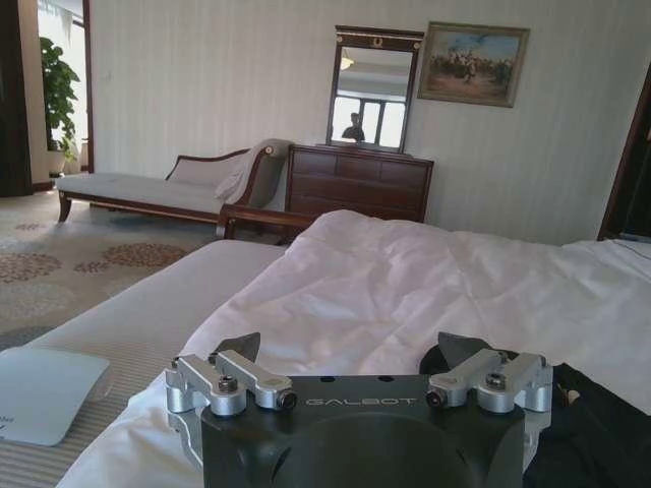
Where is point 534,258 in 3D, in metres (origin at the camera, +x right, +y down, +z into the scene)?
(0.697, 0.030, 1.343)

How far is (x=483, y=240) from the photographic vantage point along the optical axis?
152.9 centimetres

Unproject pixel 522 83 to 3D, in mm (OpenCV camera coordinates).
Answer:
(1598, -1363, 3263)

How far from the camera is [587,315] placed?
86.3 centimetres

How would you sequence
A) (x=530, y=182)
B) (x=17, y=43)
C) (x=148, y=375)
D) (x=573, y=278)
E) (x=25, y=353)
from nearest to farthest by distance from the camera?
(x=25, y=353)
(x=148, y=375)
(x=573, y=278)
(x=530, y=182)
(x=17, y=43)

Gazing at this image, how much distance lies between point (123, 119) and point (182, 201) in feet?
4.453

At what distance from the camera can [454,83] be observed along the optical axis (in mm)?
3330

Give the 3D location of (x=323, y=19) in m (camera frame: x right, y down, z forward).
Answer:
(-0.028, -1.939, 3.354)

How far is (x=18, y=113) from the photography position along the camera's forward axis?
3.911 metres

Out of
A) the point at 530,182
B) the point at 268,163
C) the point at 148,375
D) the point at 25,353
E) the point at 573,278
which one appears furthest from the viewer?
the point at 530,182

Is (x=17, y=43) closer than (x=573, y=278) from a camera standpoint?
No

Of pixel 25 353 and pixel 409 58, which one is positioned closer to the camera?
pixel 25 353

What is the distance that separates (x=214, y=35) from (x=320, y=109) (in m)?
1.147

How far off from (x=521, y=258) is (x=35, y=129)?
487.3cm

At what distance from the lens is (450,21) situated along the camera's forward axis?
3228 millimetres

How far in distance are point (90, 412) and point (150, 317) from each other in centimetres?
36.5

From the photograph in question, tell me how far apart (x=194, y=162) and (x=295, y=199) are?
1.121m

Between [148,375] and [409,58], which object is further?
[409,58]

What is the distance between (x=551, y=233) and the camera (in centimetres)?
349.4

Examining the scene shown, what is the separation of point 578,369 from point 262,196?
9.527ft

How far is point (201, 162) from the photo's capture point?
12.065 feet

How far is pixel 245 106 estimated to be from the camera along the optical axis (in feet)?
11.874

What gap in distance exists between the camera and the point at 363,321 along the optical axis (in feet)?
2.464
